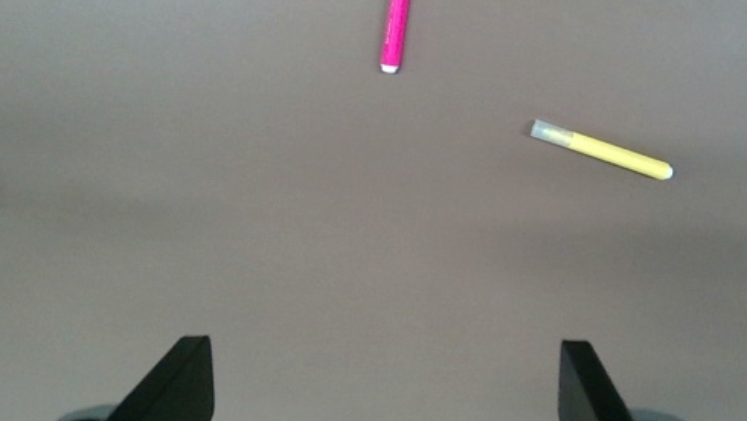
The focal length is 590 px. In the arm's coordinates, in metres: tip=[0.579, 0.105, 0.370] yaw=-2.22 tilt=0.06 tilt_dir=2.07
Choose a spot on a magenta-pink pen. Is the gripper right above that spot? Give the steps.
Magenta-pink pen: pixel (395, 23)
Spot straight below the gripper: (426, 135)
Error right in the image ≈ -0.024 m
Error up in the image ≈ 0.100 m
Image right, in the arm's axes = (cos(yaw), sin(yaw)) = (cos(-2.22), sin(-2.22)) = (-0.605, -0.797)
Image up, in the arm's axes = (-sin(yaw), cos(yaw)) = (0.797, -0.605)
Move = error right × image right + error up × image up = -0.024 × (-0.605, -0.797) + 0.100 × (0.797, -0.605) = (0.094, -0.041) m
New position = tip + move = (0.579, 0.105) + (0.094, -0.041) = (0.673, 0.064) m
Distance to move = √(0.094² + (-0.041)²) = 0.103 m
Lined up (within 0.02 m)? 0.103 ≥ 0.02, so no
